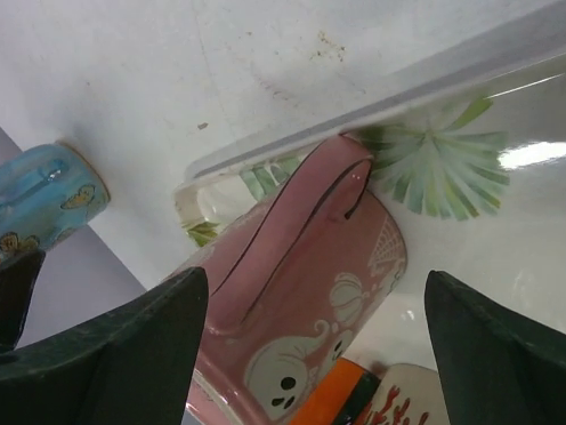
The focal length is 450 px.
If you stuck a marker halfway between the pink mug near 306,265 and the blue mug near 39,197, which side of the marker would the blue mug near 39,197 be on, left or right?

left

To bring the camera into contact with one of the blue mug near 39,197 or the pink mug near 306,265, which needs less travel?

the pink mug

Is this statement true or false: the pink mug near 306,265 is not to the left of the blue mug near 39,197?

true

